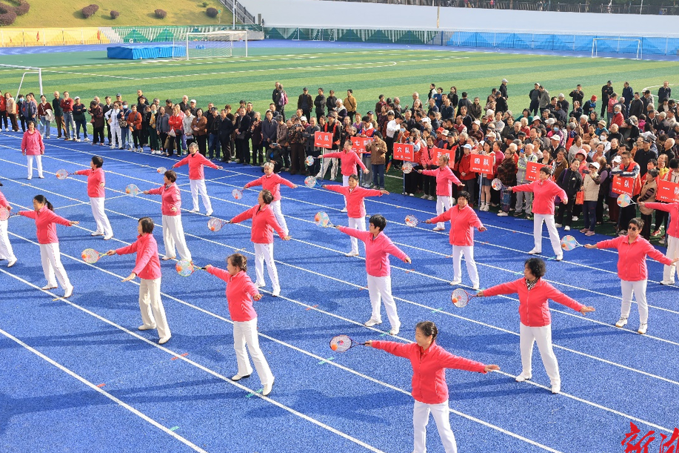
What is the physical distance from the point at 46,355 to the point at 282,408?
14.0ft

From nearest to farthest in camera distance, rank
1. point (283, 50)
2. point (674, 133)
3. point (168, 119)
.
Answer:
1. point (674, 133)
2. point (168, 119)
3. point (283, 50)

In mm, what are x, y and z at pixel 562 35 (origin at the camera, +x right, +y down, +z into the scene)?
(23395, -19972, 73849)

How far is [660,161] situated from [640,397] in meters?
8.13

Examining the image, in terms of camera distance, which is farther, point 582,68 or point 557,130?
point 582,68

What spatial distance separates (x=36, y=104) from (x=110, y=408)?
24033mm

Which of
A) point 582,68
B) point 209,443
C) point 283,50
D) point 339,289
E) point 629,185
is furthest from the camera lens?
point 283,50

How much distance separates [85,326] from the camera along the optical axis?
40.9ft

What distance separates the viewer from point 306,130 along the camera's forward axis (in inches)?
915

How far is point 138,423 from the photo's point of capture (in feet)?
31.4

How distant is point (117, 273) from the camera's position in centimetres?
1508

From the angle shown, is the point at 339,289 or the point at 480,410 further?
the point at 339,289

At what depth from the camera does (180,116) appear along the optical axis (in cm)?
2570

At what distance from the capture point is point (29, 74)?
47639mm

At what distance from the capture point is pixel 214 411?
9852 millimetres

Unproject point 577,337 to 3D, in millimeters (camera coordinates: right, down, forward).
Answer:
(4110, 1921, 12123)

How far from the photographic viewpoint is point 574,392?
10.3 m

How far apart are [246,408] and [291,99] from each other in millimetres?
29979

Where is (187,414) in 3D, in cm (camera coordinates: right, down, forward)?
(-212, 261, 978)

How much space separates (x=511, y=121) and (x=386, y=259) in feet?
40.0

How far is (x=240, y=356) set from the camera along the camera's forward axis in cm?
1047

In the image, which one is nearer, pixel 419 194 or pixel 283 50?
pixel 419 194

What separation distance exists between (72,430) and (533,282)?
6.61 m
